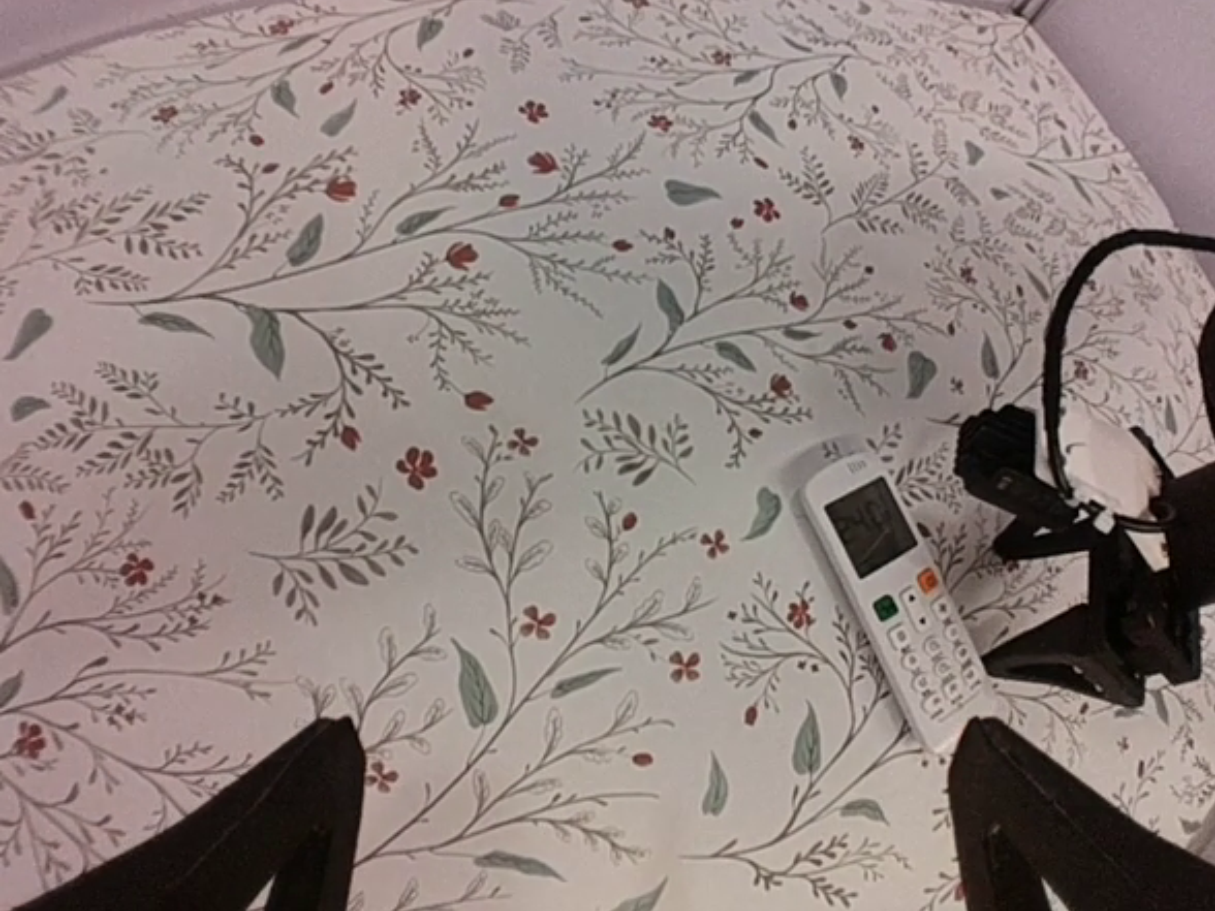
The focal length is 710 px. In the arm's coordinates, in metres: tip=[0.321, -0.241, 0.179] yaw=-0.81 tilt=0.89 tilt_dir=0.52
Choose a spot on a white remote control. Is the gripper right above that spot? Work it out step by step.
White remote control: at (883, 562)
Where the gripper would land: (525, 729)
Error right in the image ≈ 0.150 m
Error up in the image ≈ 0.070 m
Image right, in the arm's axes = (cos(yaw), sin(yaw)) = (cos(-0.81), sin(-0.81)) = (0.689, -0.724)
Image up, in the arm's axes = (-sin(yaw), cos(yaw)) = (0.724, 0.689)
Move = error right * image right + error up * image up = 0.150 * (0.689, -0.724) + 0.070 * (0.724, 0.689) = (0.154, -0.060) m
New position = tip + move = (0.321, -0.241) + (0.154, -0.060) = (0.475, -0.301) m
Length of the move = sqrt(0.154^2 + (-0.060)^2) = 0.165 m
Lined up (within 0.02 m)? 0.165 >= 0.02, so no
